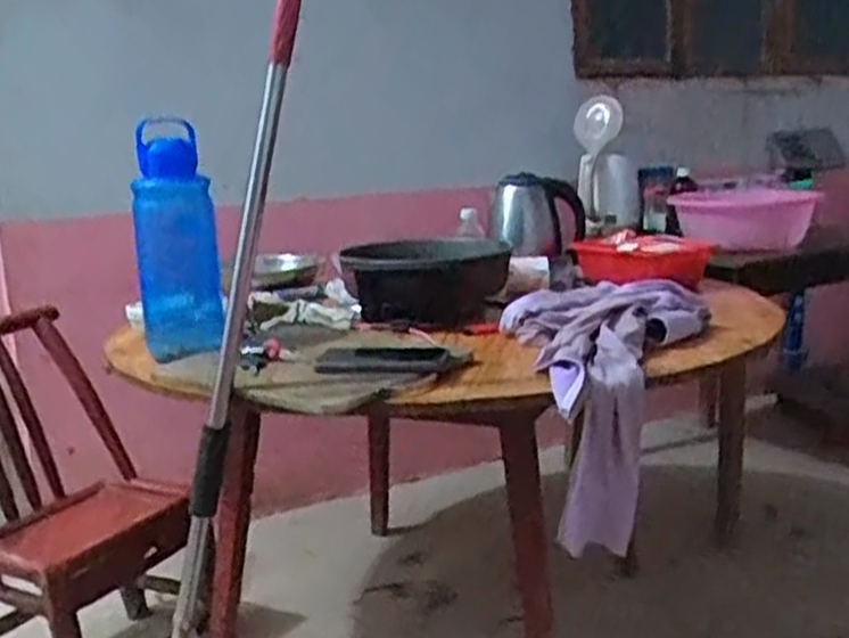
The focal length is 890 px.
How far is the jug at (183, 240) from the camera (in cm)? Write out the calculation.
Edges: (165, 117), (186, 357)
Physical size ≈ 34.0 cm
Apparent size = √((186 - 165)² + (357 - 117)²) = 241 px
Depth = focal length × physical size / apparent size = 890 × 34.0 / 241 = 125.6 cm
